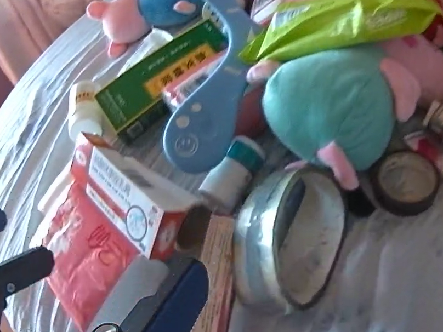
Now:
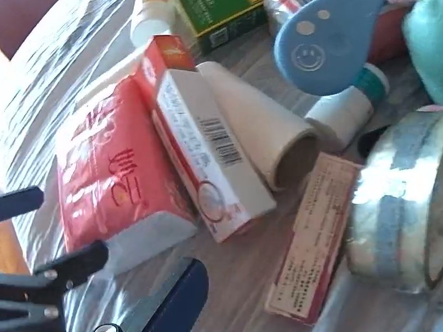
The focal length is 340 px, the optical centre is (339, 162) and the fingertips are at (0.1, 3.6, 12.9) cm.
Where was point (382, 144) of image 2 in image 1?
[248, 202]
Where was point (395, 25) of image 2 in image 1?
[257, 101]
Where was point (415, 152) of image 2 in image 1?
[263, 206]
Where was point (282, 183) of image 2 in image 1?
[186, 245]
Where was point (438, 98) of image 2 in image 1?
[300, 155]
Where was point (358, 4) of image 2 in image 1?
[223, 91]
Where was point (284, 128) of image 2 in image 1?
[180, 203]
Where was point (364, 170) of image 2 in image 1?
[237, 224]
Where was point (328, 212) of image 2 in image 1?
[221, 261]
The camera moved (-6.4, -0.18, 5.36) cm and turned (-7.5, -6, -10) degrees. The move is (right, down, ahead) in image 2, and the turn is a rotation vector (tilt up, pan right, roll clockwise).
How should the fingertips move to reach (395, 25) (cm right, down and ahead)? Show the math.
Match in image 1: (257, 101)
Lens distortion: too large to triangulate
Depth ≈ 23.2 cm
Right of the camera ≈ 4.1 cm
Down from the camera ≈ -10.1 cm
Offset = (right, down, depth) - fingertips = (4.1, -10.1, 23.2) - (0.1, 3.6, 12.9) = (4.0, -13.7, 10.3) cm
Would closing now pinch that exact spot? no
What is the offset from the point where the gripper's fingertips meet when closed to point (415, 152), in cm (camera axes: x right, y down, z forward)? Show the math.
Match in image 1: (263, 206)
Lens distortion: small
Without the rotation = (263, 206) rotated by (7.5, 6, 10) degrees = (297, 151)
Parallax in x = 297 - 415 = -118 px
Pixels from centre = 297 - 339 = -42 px
Depth = (focal length * move right - pixels from centre * move ahead) / parallax = (340 * (-6.4) - (-42) * 5.36) / (-118) = (-2176 - (-225.12)) / (-118) = -1950.88 / (-118) = 16.5 cm
Right of the camera = (x - centre x) * depth / focal length = (415 - 339) * 16.5 / 340 = 3.7 cm
Down from the camera = (y - centre y) * depth / focal length = (152 - 162) * 16.5 / 340 = -0.5 cm
Offset = (right, down, depth) - fingertips = (3.7, -0.5, 16.5) - (0.1, 3.6, 12.9) = (3.6, -4.1, 3.6) cm
Would closing now pinch that exact spot? no
